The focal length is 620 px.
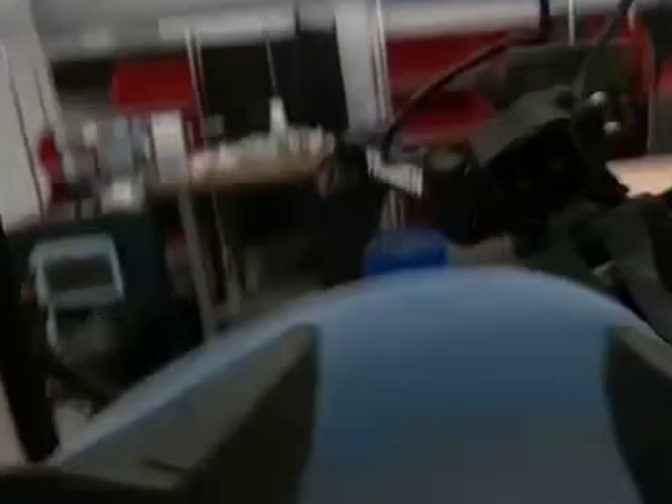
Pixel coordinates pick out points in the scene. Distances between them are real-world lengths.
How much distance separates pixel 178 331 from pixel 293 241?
1067mm

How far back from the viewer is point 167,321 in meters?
2.869

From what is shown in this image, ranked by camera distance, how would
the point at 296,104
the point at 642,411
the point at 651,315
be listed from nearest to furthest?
the point at 642,411
the point at 651,315
the point at 296,104

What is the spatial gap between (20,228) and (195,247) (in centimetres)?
71.0

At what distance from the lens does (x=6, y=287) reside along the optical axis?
28.99 inches

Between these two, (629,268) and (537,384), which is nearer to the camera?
(537,384)

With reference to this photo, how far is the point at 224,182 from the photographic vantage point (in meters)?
2.699

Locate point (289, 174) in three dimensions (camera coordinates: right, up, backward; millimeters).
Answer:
(-190, 329, -2662)

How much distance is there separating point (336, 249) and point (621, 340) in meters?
0.577

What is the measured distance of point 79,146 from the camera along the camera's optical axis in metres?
2.782

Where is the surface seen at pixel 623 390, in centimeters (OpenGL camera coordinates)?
(4.6, -2.2, -9.5)

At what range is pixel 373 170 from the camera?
1.782 ft

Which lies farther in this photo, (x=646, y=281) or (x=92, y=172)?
(x=92, y=172)

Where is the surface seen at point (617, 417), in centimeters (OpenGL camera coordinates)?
(4.6, -2.7, -9.6)

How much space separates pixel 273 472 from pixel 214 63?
4039mm

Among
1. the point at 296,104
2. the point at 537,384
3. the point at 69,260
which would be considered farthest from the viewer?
the point at 296,104

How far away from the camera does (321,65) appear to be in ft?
12.335

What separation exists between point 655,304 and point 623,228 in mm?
48

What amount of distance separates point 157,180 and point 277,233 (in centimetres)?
114.5

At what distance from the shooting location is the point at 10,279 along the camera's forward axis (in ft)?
2.436

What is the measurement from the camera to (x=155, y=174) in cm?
281.9

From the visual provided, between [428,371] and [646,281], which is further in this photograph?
[646,281]

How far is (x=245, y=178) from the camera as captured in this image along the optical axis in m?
2.683
